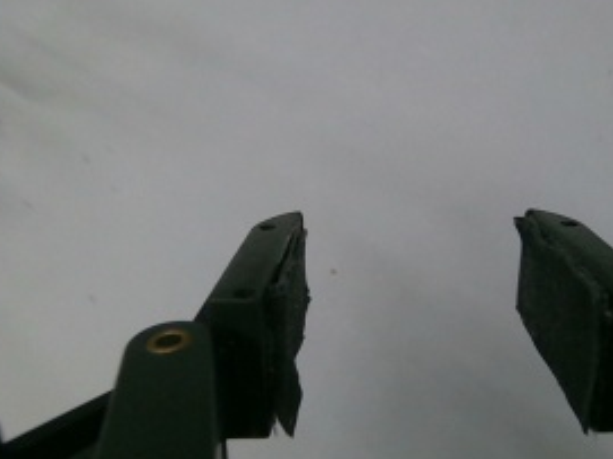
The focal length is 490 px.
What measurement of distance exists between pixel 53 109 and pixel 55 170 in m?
0.034

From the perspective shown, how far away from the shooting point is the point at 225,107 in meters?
0.212

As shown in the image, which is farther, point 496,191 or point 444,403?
point 496,191

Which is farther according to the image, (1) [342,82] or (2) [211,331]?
(1) [342,82]

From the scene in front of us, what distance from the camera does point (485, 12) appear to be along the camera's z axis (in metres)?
0.211

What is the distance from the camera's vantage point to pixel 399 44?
211 mm

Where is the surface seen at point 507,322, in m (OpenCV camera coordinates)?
(0.064, 0.029, 0.149)

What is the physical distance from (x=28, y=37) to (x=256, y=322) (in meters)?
0.248

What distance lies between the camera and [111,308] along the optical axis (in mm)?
179

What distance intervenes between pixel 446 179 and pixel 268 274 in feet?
0.382

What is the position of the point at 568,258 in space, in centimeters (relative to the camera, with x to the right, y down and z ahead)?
(4.3, 0.5, 7.5)

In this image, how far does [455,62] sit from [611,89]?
64mm

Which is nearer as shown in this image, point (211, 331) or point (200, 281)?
point (211, 331)

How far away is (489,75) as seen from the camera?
0.638ft

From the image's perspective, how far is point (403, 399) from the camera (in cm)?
14.6

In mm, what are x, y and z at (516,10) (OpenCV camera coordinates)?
(95, -100, 209)

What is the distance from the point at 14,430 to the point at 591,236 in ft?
0.571

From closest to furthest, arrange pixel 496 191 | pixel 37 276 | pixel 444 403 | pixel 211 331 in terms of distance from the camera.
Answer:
pixel 211 331 → pixel 444 403 → pixel 496 191 → pixel 37 276

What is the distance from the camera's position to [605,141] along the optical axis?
17.1 cm

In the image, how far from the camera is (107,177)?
0.677 ft

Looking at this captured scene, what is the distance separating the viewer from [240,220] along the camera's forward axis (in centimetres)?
18.5

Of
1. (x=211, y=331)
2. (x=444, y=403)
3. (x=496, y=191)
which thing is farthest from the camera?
(x=496, y=191)

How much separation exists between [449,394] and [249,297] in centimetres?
9.5
